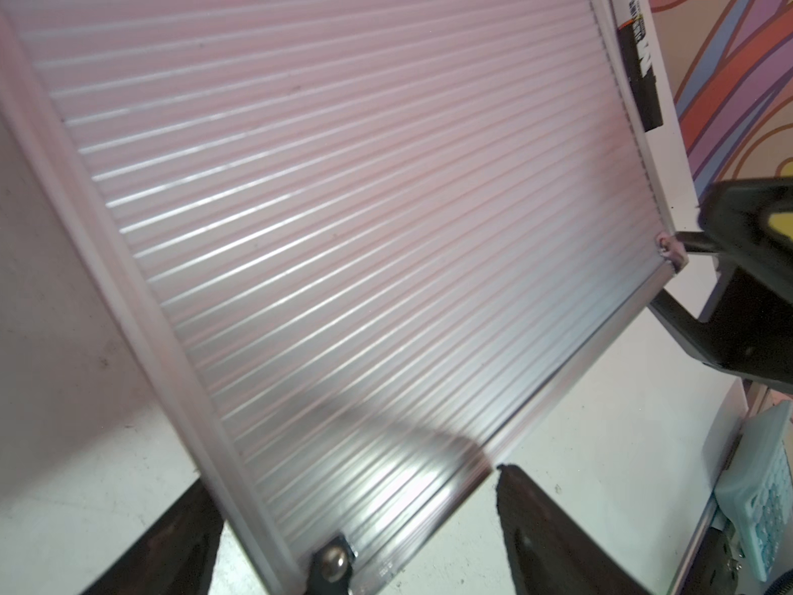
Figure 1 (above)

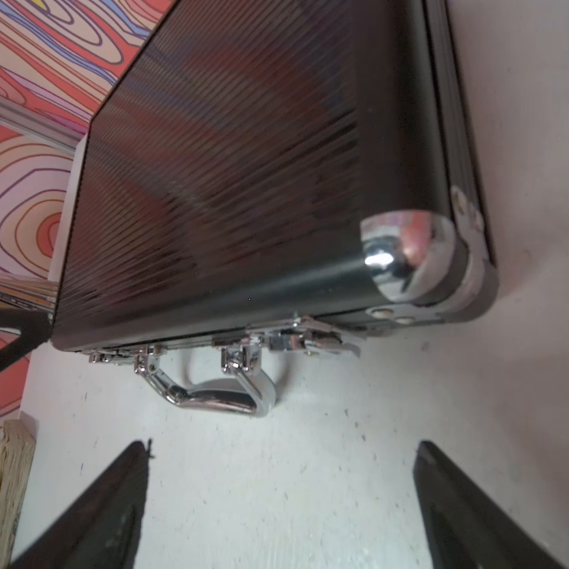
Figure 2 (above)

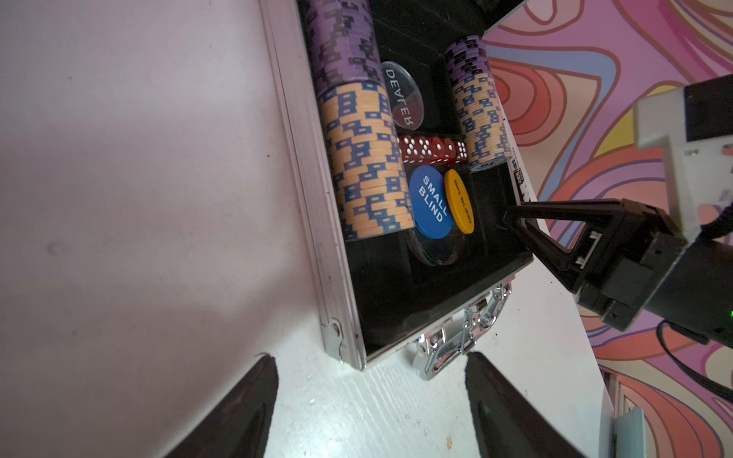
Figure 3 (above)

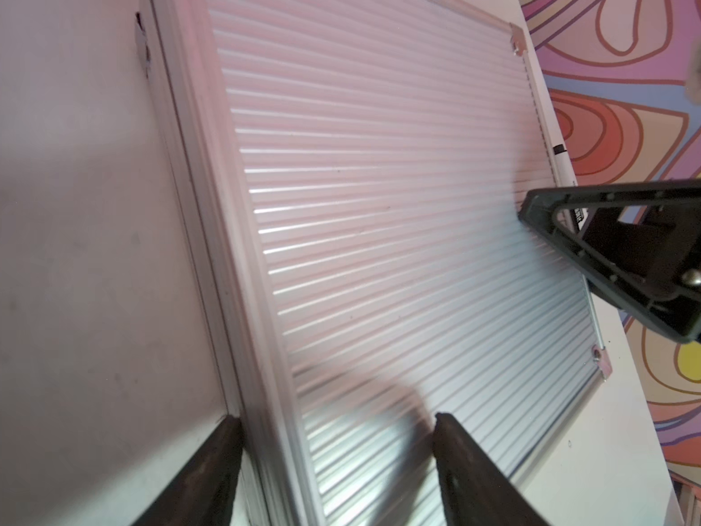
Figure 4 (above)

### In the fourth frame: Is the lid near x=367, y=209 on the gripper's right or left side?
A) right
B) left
A

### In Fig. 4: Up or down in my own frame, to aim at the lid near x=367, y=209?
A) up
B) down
A

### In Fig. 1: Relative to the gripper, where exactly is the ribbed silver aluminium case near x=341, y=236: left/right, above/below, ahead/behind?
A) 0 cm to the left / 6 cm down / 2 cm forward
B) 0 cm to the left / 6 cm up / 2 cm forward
B

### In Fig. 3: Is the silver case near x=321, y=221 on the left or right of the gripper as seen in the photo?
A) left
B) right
A

